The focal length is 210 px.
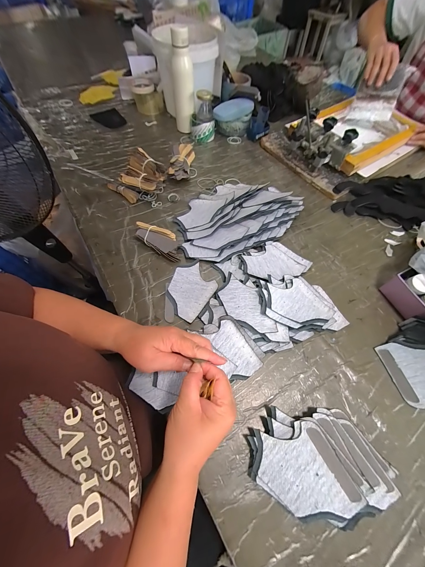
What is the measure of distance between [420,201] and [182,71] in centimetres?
78.1

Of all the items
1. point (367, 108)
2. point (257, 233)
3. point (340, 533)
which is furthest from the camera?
point (367, 108)

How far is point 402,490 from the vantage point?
29.1 cm

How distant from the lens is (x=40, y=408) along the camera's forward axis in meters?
0.20

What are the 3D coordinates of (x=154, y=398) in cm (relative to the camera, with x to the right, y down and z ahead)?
(-9.3, 18.7, 33.9)

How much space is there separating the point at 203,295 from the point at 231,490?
30.8cm

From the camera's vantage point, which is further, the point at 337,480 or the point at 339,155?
the point at 339,155

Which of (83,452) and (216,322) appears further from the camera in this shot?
(216,322)

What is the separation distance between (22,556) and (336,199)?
31.18 inches

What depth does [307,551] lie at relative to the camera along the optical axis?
26.4cm

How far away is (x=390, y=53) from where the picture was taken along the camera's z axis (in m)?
0.58

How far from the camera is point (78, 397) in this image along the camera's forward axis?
22.8 centimetres

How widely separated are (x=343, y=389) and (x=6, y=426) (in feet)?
1.46

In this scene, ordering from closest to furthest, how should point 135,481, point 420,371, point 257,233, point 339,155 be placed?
1. point 135,481
2. point 420,371
3. point 257,233
4. point 339,155

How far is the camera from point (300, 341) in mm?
392

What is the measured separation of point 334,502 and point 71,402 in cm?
34.8

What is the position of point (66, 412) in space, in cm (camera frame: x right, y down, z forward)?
(-14.7, 13.1, 21.3)

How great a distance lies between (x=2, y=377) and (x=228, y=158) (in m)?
0.75

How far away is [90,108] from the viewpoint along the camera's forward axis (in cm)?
77.1

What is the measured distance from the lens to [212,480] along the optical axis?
0.985ft

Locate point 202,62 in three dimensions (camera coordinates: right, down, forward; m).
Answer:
(-0.029, -0.690, 0.642)

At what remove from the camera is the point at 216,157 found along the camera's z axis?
68.6 centimetres

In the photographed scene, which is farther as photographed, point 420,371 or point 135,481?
point 420,371
